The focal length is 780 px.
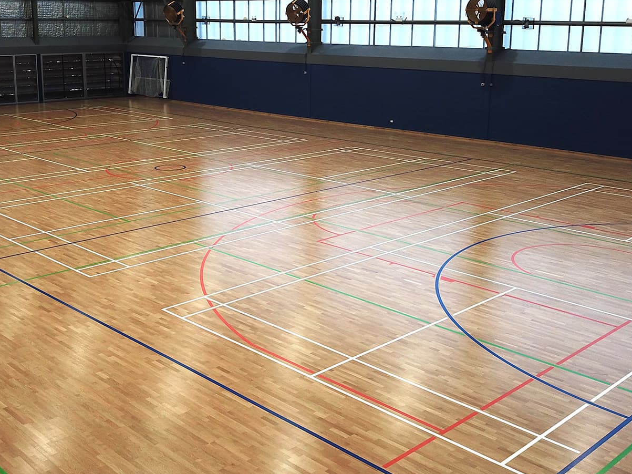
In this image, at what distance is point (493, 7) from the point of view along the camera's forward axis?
24152 millimetres

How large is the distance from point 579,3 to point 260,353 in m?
18.5

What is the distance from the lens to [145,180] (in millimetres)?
19112

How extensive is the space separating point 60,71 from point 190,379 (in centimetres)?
3130

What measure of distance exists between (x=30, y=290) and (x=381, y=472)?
6.62 m

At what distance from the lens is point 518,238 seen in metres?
14.5

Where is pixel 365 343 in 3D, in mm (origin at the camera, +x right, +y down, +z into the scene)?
(618, 1323, 9759)

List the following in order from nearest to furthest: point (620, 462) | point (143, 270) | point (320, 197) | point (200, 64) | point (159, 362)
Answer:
point (620, 462) < point (159, 362) < point (143, 270) < point (320, 197) < point (200, 64)

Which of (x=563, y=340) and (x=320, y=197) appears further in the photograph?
(x=320, y=197)

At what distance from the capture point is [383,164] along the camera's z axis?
21869mm

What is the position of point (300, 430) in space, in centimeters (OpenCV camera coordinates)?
(-15, 190, 769)

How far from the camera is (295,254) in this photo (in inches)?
526

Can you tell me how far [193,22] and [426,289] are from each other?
27156mm

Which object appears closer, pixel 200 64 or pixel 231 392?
pixel 231 392

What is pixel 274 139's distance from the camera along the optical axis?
26.3 meters

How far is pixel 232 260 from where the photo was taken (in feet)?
42.5

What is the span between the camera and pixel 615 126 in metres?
23.0

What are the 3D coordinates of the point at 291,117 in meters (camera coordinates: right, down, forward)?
(-0.99, -4.87, 31.79)

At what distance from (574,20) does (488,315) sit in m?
16.0

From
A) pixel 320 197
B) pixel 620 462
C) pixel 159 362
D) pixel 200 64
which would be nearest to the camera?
pixel 620 462

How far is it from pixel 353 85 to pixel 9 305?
66.8 feet

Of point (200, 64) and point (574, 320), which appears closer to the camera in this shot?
point (574, 320)

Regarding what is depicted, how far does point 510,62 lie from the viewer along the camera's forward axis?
2480cm
